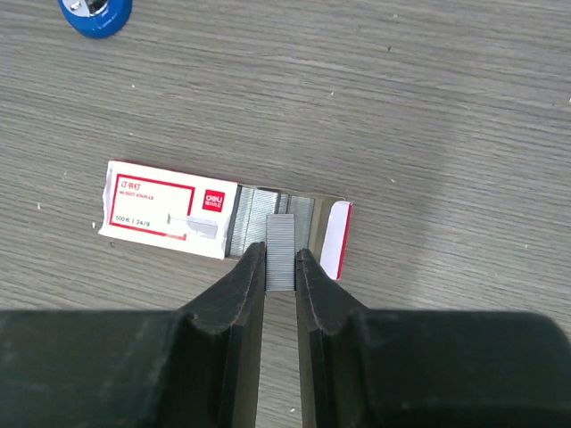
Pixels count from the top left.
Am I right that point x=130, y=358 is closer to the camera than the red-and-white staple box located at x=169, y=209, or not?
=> Yes.
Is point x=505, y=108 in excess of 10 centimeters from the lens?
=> Yes.
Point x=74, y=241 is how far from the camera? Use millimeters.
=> It's 191 millimeters away.
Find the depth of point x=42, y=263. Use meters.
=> The depth is 0.193 meters.
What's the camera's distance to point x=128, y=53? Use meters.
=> Somewhere near 0.188 meters.
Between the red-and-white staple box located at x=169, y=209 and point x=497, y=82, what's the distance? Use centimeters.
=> Close to 17.1 centimeters.
